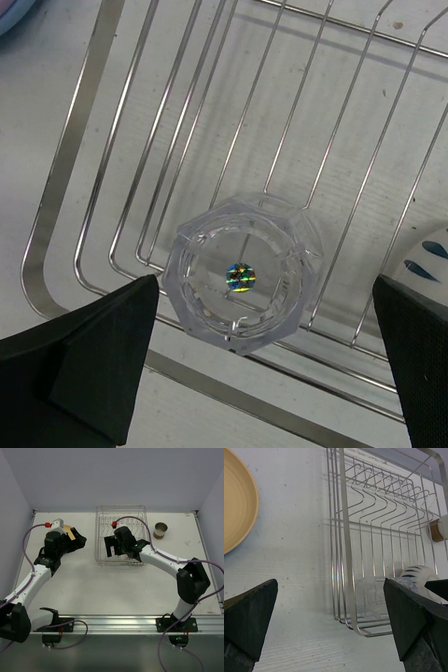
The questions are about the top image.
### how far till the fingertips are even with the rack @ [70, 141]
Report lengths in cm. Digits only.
5.9

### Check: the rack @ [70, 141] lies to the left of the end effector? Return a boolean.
true

